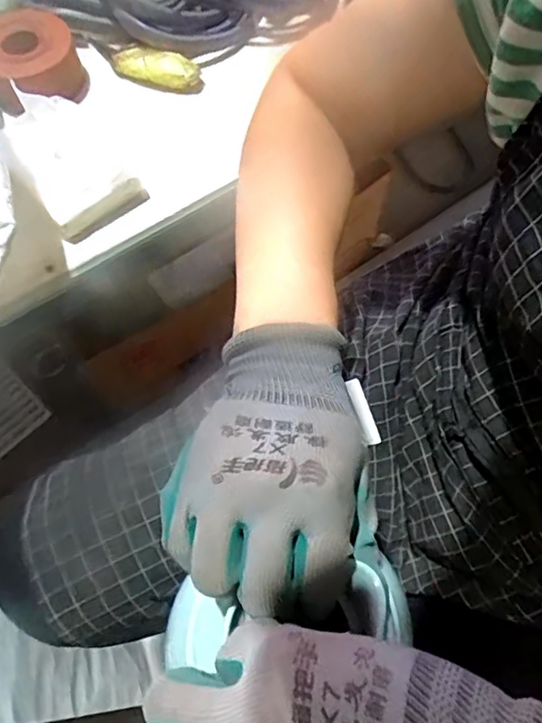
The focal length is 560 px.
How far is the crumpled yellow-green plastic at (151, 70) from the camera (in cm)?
61.3
